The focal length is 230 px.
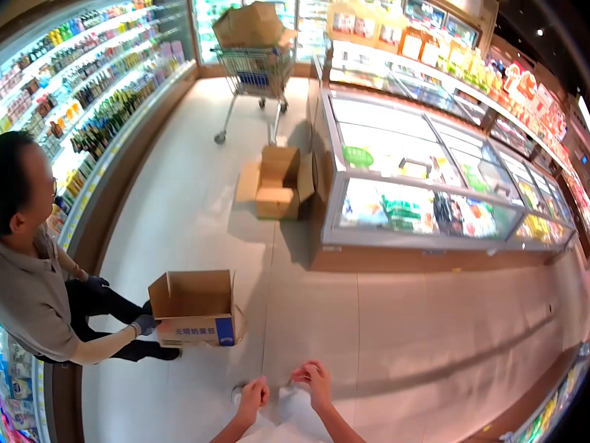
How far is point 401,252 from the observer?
49.38 inches

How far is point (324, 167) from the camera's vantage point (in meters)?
1.522

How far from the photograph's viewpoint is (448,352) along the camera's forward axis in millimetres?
1384

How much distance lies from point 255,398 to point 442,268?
163.6 centimetres

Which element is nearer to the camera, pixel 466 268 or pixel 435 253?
pixel 435 253

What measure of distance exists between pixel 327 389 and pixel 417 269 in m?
1.321

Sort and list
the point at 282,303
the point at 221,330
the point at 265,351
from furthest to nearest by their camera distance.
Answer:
the point at 282,303
the point at 265,351
the point at 221,330

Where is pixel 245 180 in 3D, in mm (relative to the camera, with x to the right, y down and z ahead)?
(-348, -289, 1556)

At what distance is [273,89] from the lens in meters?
1.702

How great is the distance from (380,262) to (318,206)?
529mm

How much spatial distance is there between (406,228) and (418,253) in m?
0.306

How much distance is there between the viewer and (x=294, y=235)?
1535 mm

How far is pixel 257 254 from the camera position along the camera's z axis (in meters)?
1.503

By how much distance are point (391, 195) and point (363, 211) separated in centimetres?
19.7

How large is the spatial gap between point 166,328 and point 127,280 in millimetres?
1040

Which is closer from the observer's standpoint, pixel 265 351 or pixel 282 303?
pixel 265 351

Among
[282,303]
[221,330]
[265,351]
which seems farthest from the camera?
[282,303]

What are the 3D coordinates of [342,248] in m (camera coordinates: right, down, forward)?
(0.253, 0.140, 1.170)

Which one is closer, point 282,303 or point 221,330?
point 221,330

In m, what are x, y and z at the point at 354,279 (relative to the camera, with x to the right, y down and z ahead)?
(0.400, 0.384, 1.449)

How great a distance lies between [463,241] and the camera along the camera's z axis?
3.930 feet

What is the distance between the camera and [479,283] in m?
1.592

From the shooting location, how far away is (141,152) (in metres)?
1.854
